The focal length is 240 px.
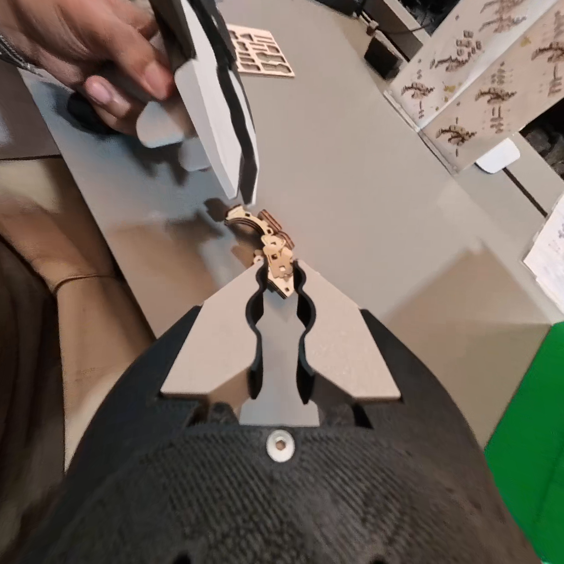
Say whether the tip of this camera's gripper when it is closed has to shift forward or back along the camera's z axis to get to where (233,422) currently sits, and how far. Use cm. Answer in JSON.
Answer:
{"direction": "back", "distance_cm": 9.6}

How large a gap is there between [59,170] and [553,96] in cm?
56.4

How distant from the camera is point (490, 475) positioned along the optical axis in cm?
5.0

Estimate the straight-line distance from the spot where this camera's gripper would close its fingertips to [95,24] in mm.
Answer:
161

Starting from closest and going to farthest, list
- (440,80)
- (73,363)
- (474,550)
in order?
(474,550) < (73,363) < (440,80)

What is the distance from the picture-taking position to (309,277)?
4.48 inches

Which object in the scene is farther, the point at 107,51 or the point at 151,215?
the point at 151,215

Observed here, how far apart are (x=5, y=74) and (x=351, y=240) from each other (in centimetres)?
88.9

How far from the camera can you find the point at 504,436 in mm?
204

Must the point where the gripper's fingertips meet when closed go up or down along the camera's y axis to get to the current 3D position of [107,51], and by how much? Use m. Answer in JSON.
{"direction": "up", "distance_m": 0.115}

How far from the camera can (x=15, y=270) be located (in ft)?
0.61

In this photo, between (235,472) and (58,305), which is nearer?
(235,472)

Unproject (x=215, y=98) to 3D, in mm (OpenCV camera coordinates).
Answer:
(-35, -96, 124)

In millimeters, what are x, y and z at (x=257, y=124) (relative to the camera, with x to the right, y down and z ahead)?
(-27, -177, 266)

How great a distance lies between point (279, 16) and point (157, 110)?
0.39m

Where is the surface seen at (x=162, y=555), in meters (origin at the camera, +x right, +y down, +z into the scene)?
(-0.019, 0.043, 0.037)

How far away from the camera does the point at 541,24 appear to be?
267mm

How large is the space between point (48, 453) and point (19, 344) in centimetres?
8.1

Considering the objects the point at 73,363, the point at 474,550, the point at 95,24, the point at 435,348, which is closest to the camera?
the point at 474,550

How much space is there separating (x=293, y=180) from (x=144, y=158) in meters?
0.14

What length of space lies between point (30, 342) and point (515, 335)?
1.514 ft

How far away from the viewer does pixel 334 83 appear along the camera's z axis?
34.5 centimetres

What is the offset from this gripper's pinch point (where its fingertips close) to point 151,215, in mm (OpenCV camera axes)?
(-105, -39, 38)

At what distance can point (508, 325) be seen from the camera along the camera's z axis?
27.1cm

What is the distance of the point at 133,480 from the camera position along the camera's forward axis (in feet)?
0.15

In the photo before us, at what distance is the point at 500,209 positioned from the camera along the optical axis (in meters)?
0.36

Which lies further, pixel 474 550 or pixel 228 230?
pixel 228 230
